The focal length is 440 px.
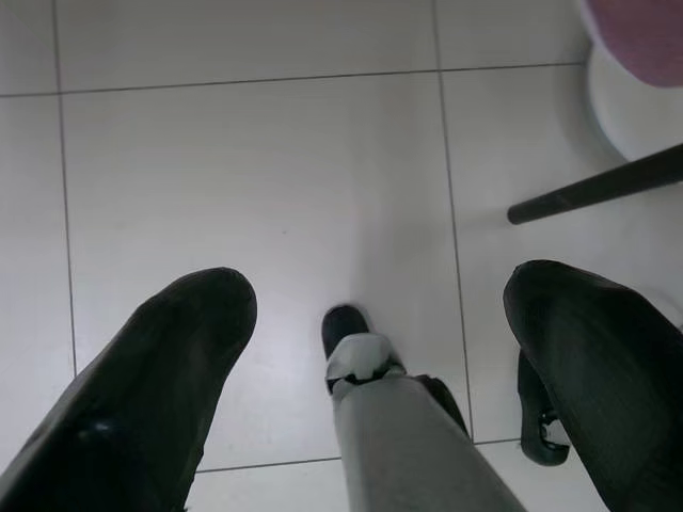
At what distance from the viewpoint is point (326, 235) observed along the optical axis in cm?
62.8

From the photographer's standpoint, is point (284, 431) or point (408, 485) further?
point (284, 431)

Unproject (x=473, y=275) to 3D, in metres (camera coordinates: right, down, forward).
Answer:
(0.191, 0.034, 0.650)

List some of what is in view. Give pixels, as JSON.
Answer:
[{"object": "white tiled floor", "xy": [244, 160]}, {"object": "dark table leg", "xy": [598, 187]}]

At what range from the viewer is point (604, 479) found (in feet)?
0.231

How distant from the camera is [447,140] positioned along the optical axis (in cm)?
65.6

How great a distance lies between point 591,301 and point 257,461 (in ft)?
2.065

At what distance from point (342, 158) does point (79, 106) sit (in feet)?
1.239

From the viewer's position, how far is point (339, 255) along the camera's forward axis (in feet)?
2.062

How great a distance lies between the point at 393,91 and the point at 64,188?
1.612 feet

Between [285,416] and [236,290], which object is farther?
[285,416]

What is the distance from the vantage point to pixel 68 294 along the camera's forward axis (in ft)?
1.932

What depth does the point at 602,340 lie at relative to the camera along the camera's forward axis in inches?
2.71

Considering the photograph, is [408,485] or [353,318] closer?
[408,485]

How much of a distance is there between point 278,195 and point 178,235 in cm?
15.0

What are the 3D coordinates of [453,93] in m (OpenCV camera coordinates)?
(0.164, -0.246, 0.663)

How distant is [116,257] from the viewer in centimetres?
59.8

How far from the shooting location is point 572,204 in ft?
1.709
